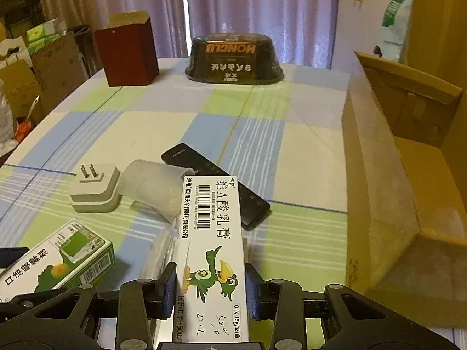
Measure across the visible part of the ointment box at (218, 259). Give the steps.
Real span ≈ 3.5 cm
Edge pixels: (176, 259), (244, 259)
Span in pixels = 244 - 176 = 68 px
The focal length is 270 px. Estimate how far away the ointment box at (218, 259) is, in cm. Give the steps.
Depth = focal length × real span / span in pixels = 270 × 3.5 / 68 = 13.9 cm
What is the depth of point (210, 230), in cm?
14.5
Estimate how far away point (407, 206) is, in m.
0.120
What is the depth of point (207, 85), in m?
0.494
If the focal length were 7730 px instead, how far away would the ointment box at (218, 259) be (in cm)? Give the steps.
Depth = focal length × real span / span in pixels = 7730 × 3.5 / 68 = 397.9 cm
